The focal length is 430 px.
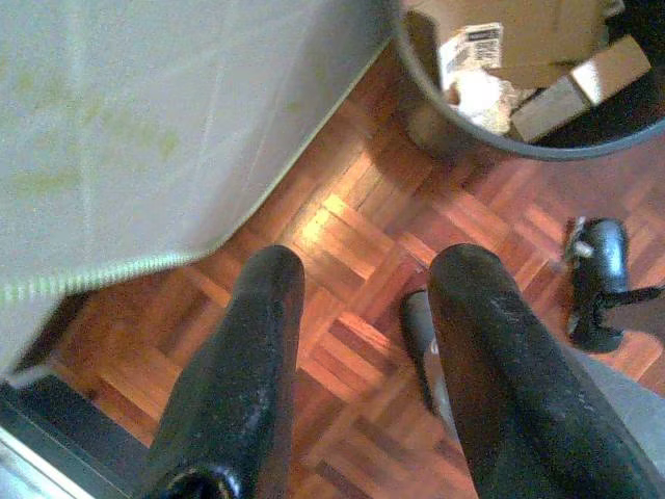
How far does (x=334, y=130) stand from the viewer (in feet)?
1.965

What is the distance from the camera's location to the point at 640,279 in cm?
58.9

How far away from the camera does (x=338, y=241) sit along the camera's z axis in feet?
2.003

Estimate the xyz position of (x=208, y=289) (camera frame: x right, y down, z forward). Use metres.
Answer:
(-0.185, 0.060, 0.618)

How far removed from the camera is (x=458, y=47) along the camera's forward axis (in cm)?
41.9

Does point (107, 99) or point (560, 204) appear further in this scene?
point (560, 204)

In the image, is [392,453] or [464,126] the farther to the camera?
[392,453]

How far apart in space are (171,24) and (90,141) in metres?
0.066

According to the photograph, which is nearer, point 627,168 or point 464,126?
point 464,126

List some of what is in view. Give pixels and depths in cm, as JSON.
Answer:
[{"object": "pale green mattress", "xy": [124, 124], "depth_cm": 20.5}]

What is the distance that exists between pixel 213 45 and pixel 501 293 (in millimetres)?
219

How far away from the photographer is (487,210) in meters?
0.599

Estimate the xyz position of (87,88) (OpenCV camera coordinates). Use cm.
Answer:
(-10.2, -6.6, 17.2)

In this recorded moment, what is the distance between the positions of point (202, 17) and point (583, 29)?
0.379 m

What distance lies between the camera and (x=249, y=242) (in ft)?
2.014

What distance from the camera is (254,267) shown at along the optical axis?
90 millimetres

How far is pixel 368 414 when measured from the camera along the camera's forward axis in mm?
618

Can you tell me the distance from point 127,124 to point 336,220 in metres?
0.416
